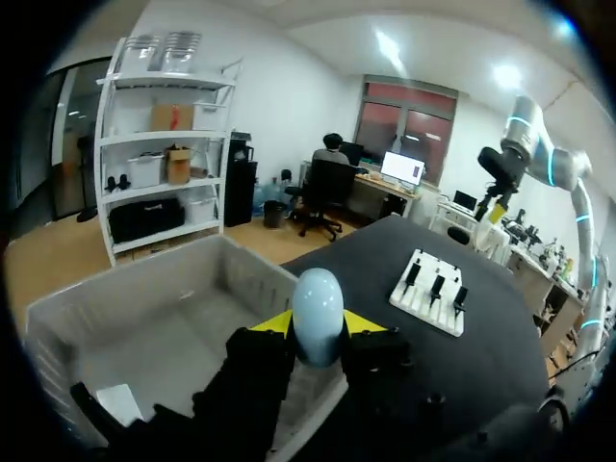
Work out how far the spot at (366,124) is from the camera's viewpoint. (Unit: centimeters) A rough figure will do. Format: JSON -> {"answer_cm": 305}
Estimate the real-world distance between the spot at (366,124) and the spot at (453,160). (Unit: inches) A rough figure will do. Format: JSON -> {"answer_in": 63}
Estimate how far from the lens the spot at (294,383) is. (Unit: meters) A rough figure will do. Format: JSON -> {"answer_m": 0.17}
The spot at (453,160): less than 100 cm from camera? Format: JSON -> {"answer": false}
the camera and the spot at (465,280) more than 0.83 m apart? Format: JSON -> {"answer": false}
